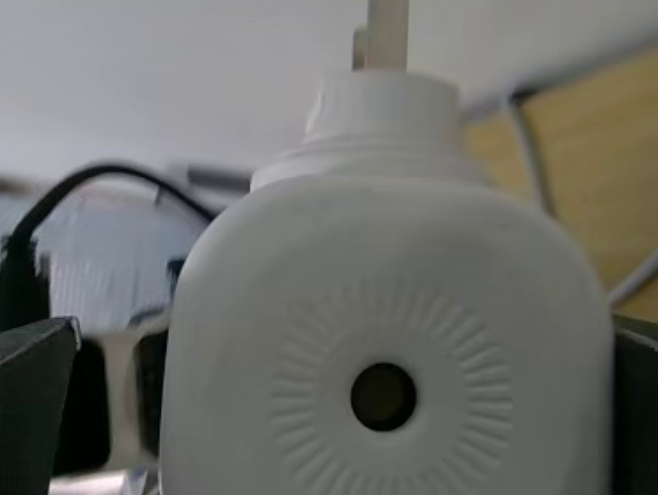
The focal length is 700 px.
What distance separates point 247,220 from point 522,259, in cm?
3 centimetres
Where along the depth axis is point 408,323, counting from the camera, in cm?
9 centimetres
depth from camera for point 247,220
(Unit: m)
0.09 metres
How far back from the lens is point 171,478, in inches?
3 inches
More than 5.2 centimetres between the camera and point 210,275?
yes
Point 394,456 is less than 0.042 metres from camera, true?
no
